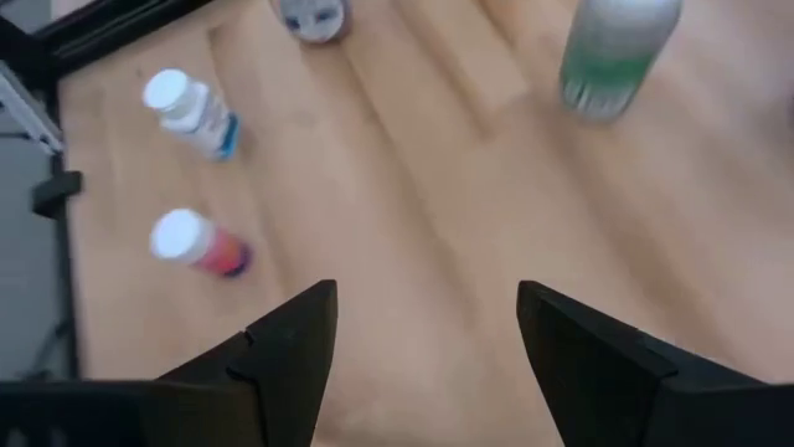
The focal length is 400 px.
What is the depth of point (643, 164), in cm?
31.8
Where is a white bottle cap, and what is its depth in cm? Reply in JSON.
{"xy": [169, 92], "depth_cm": 33.1}
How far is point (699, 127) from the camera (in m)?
0.32
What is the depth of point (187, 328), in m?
0.35
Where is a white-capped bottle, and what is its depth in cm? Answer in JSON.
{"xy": [196, 117], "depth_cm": 34.7}
